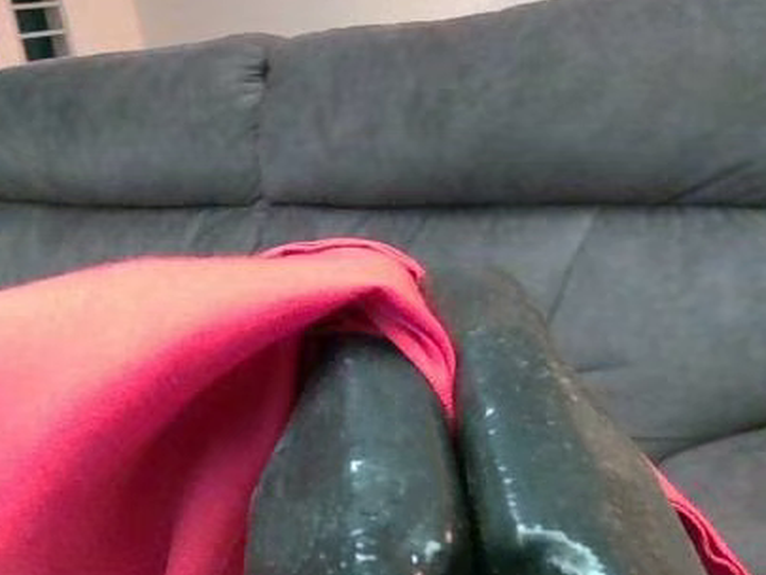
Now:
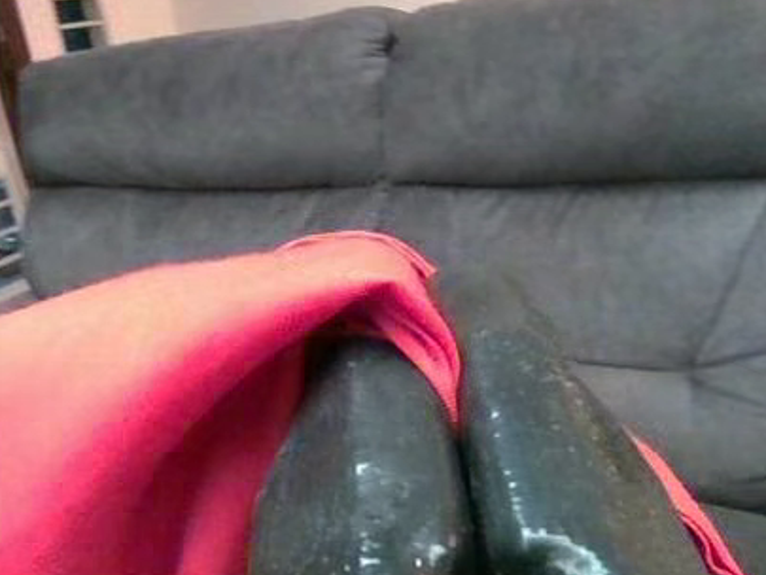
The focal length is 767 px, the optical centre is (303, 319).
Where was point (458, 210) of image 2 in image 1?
[325, 230]
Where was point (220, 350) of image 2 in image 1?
moved
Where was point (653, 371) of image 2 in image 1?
hidden
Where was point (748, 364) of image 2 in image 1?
hidden
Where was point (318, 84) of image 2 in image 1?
[198, 108]
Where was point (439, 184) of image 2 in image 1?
[308, 205]
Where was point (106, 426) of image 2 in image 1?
moved
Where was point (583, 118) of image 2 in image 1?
[426, 145]
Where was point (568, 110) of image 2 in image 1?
[413, 138]
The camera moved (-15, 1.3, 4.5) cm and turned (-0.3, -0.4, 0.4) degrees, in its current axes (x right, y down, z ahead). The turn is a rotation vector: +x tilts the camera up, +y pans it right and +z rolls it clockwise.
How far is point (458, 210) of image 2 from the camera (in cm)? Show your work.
Match in image 1: (325, 230)
Lens distortion: small
With the camera's turn undone = (325, 230) rotated by (0.3, 0.4, -0.4) degrees = (330, 226)
Disparity in x = 330 - 458 = -128 px
Pixels from centre = 330 - 303 = 27 px
Depth = (focal length * move right - pixels from centre * move ahead) / disparity = (767 * (-15) - 27 * 4.5) / (-128) = (-11505 - 121.5) / (-128) = -11626.5 / (-128) = 90.8 cm
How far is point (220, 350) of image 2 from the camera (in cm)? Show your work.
Match in image 1: it moved, so can't triangulate
Depth ≈ 6.8 cm
